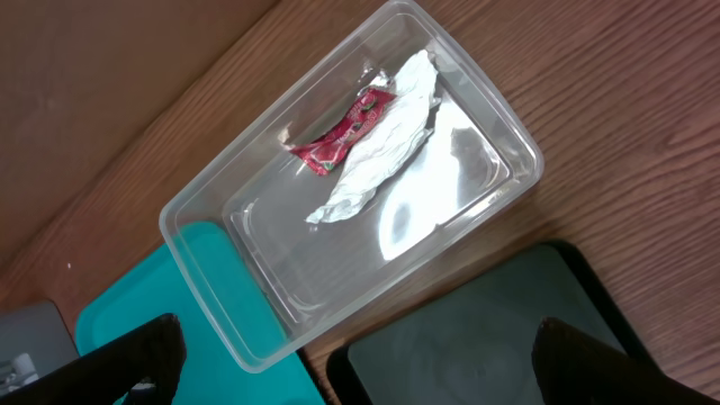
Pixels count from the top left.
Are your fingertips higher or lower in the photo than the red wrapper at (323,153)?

lower

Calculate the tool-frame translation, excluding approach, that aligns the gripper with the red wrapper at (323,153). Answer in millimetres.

37 left, then 44 down

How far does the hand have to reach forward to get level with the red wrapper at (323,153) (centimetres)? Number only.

30

